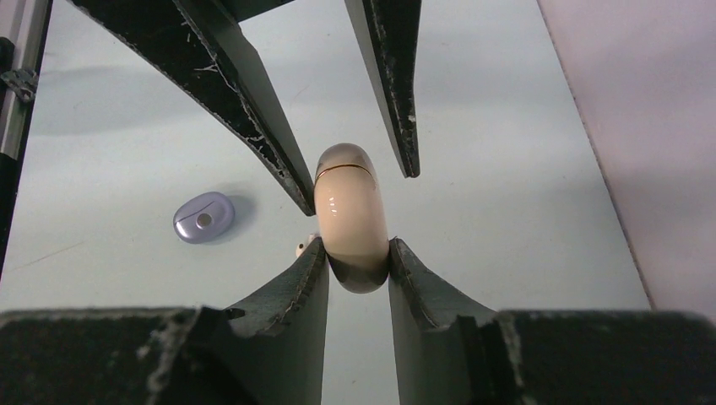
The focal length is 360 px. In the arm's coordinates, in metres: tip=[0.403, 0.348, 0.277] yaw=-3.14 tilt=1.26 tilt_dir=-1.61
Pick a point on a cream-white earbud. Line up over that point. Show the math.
Cream-white earbud: pixel (346, 193)
Going straight down, the gripper lands at: (359, 245)
Gap right in the image ≈ -0.009 m
Gap up in the image ≈ 0.007 m
Image right, in the arm's axes = (cos(yaw), sin(yaw)) = (cos(-3.14), sin(-3.14)) = (-1.000, -0.002)
Image up, in the arm's axes = (-sin(yaw), cos(yaw)) = (0.002, -1.000)
Move = gap right × image right + gap up × image up = -0.009 × (-1.000, -0.002) + 0.007 × (0.002, -1.000) = (0.009, -0.007) m
New position = tip + move = (0.403, 0.348) + (0.009, -0.007) = (0.412, 0.341) m
Distance to move = √(0.009² + (-0.007)²) = 0.011 m
Lined up before moving (within 0.02 m)? 0.011 < 0.02, so yes
